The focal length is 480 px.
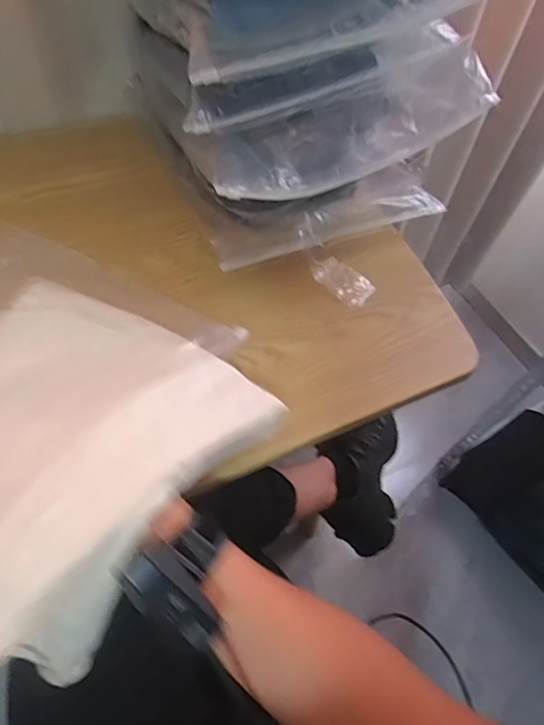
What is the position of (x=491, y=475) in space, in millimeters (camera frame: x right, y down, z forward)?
(507, 262, 1105)

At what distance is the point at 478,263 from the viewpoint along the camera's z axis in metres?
1.399

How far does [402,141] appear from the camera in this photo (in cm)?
50.1

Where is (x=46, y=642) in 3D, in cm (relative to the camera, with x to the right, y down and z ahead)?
(-16.1, 19.9, 34.0)

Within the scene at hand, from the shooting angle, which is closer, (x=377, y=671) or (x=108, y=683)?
(x=377, y=671)

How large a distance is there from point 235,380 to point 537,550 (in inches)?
36.90

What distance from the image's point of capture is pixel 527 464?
1.118 m

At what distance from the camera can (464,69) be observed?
0.493m

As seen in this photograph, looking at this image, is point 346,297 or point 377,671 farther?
point 346,297

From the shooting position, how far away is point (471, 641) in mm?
1093

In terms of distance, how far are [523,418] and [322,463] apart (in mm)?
647

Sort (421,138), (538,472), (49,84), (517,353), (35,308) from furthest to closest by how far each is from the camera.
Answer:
(517,353)
(538,472)
(49,84)
(421,138)
(35,308)

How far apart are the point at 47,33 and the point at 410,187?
0.514 m

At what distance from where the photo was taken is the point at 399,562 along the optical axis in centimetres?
117.3

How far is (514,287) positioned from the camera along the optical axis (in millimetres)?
1320

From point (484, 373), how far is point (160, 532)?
4.511 ft

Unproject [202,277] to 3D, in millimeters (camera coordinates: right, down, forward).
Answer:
(-80, -98, 551)

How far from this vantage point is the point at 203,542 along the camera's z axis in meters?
0.326

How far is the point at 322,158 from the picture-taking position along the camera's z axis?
508mm

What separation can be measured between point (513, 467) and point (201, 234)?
37.20 inches

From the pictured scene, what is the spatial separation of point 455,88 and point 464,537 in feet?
3.200

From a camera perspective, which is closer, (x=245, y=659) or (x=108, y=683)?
(x=245, y=659)

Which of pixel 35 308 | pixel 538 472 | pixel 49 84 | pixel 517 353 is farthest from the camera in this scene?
pixel 517 353
